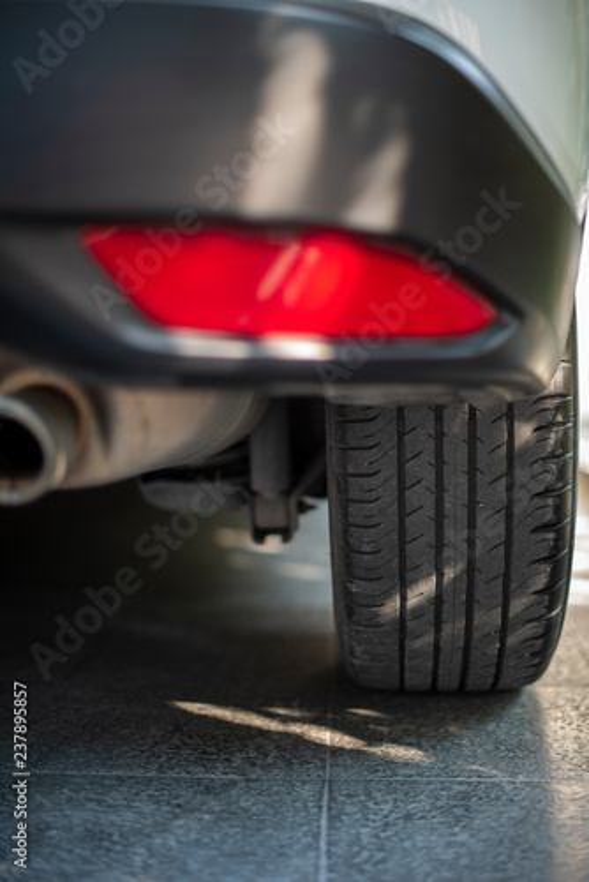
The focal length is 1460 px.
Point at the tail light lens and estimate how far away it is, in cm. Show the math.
Location: (284, 284)
Opposite edges: (87, 249), (496, 313)
Size in the image = sqrt((496 - 87)**2 + (313 - 249)**2) = 414 px
Physical size ~ 25.3 cm
Distance = focal length * physical size / size in the image = 1460 * 25.3 / 414 = 89.2 cm
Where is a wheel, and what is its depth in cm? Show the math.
Location: (452, 537)
Opposite edges: (417, 688), (572, 336)
Size in the image = sqrt((572 - 417)**2 + (688 - 336)**2) = 385 px
Physical size ~ 35.1 cm
Distance = focal length * physical size / size in the image = 1460 * 35.1 / 385 = 133.1 cm
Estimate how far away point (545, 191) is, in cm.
95.5
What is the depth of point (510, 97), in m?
0.94
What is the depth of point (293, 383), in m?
0.91
